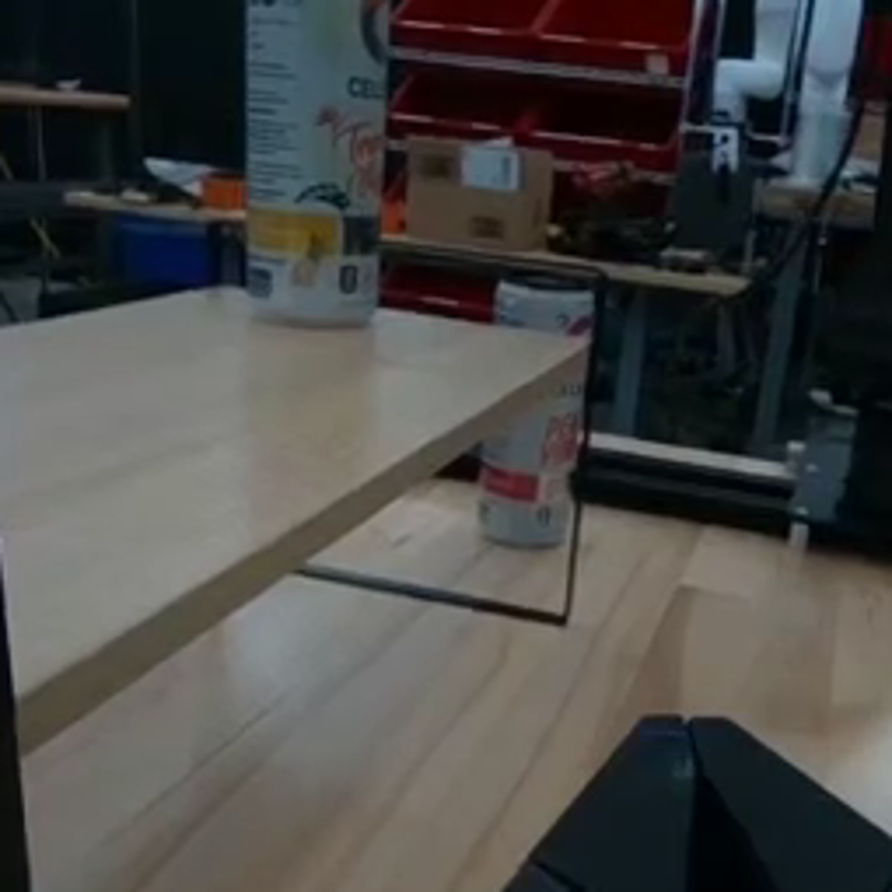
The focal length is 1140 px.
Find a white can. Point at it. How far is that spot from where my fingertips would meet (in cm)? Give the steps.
Where the fingertips would meet: at (696, 775), depth ~ 11.0 cm
White can: at (309, 78), depth ~ 45.4 cm
Ahead = object depth - fingertip depth = 45.4 - 11.0 = 34.4 cm
Right of the fingertips ~ -12.4 cm
Down from the fingertips ~ -22.0 cm
Distance = sqrt(ahead**2 + right**2 + down**2) = sqrt(34.4**2 + (-12.4)**2 + (-22.0)**2) = 42.7 cm
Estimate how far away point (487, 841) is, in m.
0.409
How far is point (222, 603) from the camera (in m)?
0.244
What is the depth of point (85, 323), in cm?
45.3
